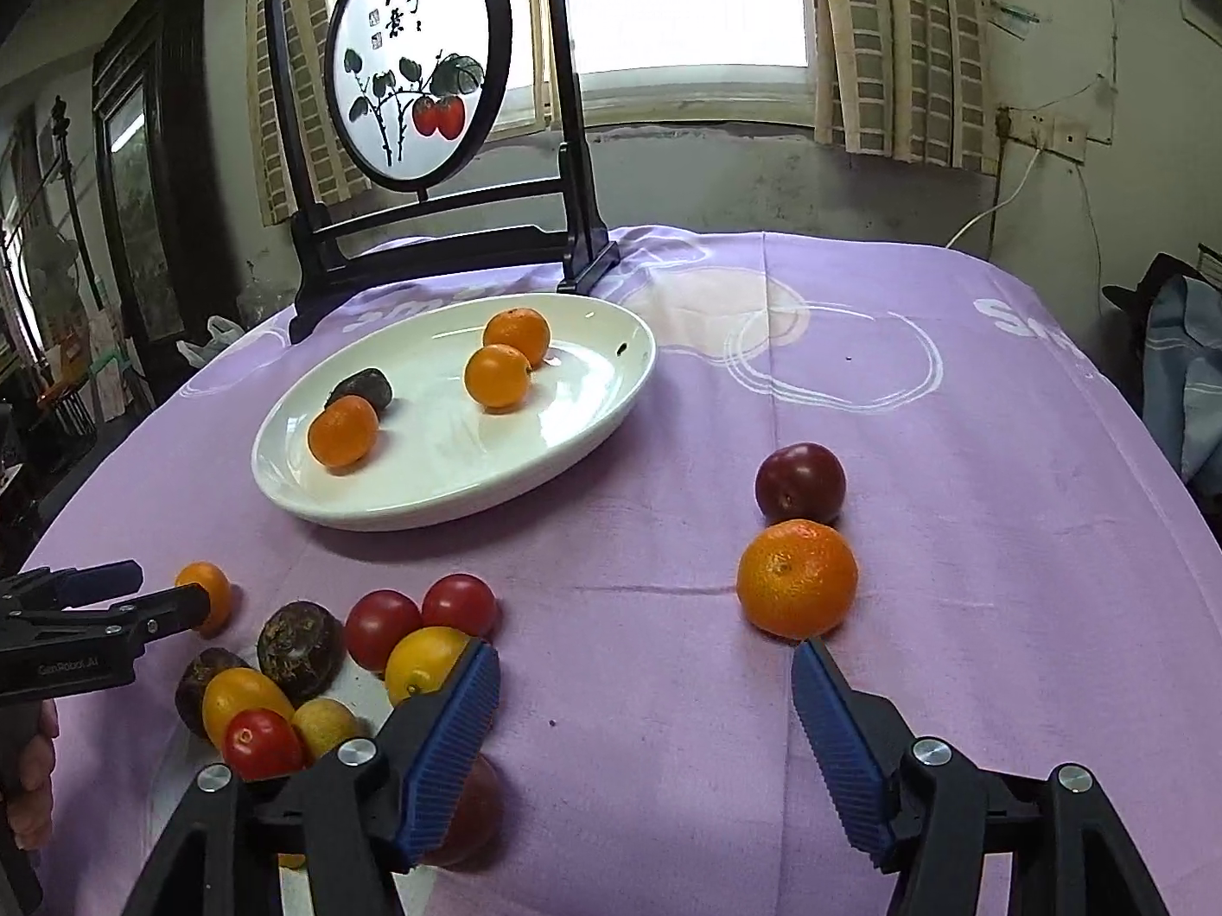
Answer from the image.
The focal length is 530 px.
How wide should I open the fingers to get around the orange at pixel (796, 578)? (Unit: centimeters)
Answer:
Looks like 4.3 cm.
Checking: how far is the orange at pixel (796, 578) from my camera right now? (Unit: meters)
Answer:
That's 0.172 m.
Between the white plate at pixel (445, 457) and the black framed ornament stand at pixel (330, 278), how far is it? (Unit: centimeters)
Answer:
About 43.4 cm, straight-line.
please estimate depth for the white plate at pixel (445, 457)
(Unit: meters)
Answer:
Somewhere near 0.276 m.
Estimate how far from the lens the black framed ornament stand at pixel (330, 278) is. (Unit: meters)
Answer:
The depth is 0.512 m.
